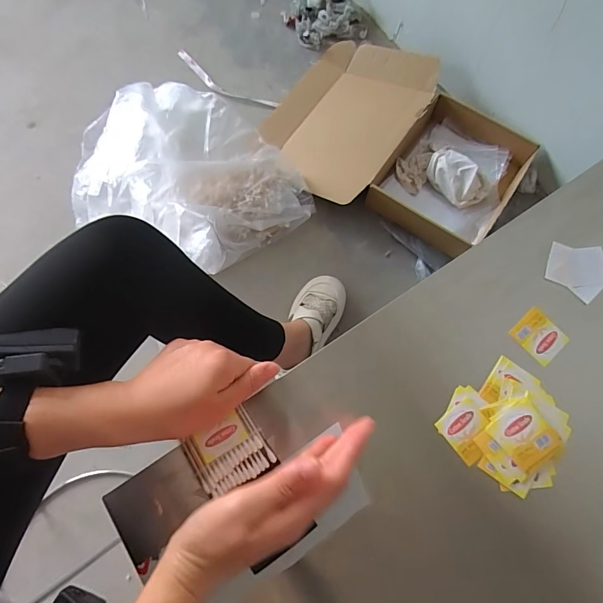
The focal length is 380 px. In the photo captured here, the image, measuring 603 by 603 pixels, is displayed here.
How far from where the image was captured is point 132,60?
0.968 metres

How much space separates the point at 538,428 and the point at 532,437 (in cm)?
1.0

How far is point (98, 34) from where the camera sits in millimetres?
978

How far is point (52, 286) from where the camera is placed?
399 mm

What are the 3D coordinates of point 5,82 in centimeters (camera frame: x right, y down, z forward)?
(-74.9, -55.3, 96.3)

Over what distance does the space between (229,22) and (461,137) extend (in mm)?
695

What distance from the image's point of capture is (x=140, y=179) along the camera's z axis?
657 mm

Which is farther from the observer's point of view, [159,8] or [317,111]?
[159,8]

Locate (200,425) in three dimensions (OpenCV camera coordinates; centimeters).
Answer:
(-7.9, 9.6, 29.7)

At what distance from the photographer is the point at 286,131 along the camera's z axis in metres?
0.959

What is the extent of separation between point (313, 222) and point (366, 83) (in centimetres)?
37.9

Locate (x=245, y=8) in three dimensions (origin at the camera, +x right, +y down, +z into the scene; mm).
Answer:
(-148, -785, 1019)

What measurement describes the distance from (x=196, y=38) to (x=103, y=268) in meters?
0.878

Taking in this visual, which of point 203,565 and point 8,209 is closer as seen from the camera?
point 203,565

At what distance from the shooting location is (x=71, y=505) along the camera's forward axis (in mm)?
720

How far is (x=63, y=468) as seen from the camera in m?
0.717

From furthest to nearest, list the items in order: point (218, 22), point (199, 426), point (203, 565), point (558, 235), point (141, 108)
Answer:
point (218, 22) > point (141, 108) > point (558, 235) > point (199, 426) > point (203, 565)

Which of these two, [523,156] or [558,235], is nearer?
[558,235]

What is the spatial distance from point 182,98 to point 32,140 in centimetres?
46.7

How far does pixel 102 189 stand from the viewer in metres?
0.657

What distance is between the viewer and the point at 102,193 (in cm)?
66.0

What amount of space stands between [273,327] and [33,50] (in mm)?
1001

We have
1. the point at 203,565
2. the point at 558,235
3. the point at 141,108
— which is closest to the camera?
the point at 203,565
